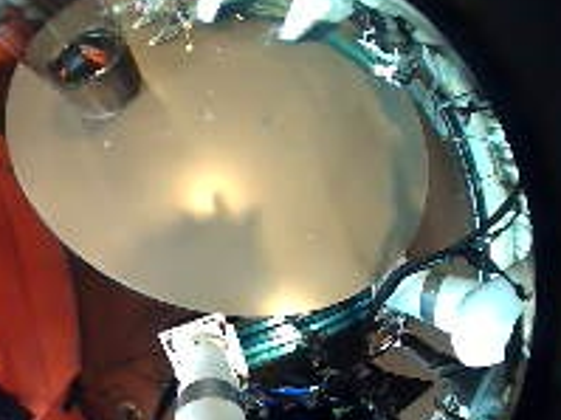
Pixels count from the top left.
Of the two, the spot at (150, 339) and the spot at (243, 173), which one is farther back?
The spot at (150, 339)
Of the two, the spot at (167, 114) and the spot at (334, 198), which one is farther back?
The spot at (334, 198)
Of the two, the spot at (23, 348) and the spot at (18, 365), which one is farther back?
The spot at (23, 348)
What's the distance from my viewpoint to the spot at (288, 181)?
344 mm
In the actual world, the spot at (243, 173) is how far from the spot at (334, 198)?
148 mm
